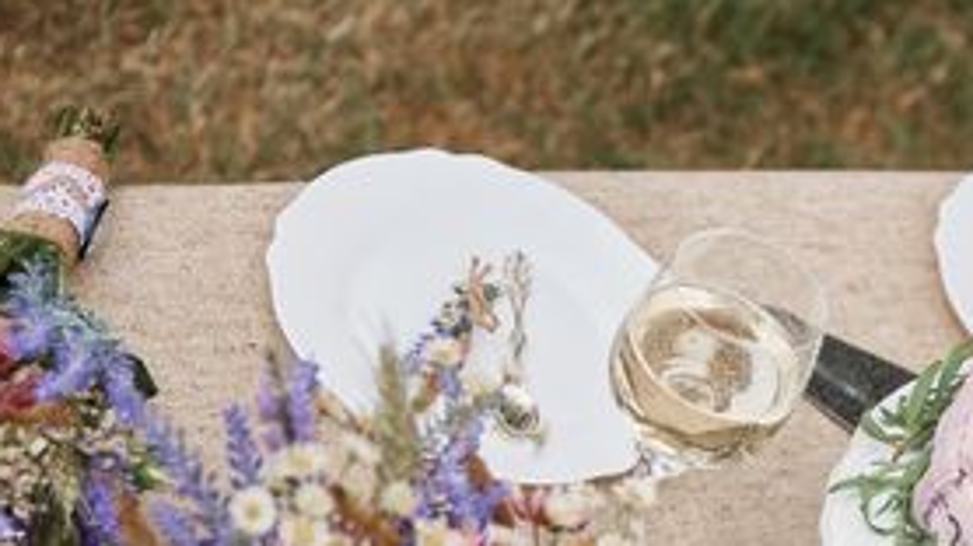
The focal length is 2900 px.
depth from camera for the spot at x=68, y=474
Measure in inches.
Roughly 44.5 in.
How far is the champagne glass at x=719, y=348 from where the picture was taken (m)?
It's about 1.270 m away.
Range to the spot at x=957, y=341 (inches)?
Its depth is about 57.9 in.
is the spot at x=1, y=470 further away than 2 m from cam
no
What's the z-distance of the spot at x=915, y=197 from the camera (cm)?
I'd estimate 152.4 cm.
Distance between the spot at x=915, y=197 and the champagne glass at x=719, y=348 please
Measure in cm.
Roughly 28.7 cm in a straight line.
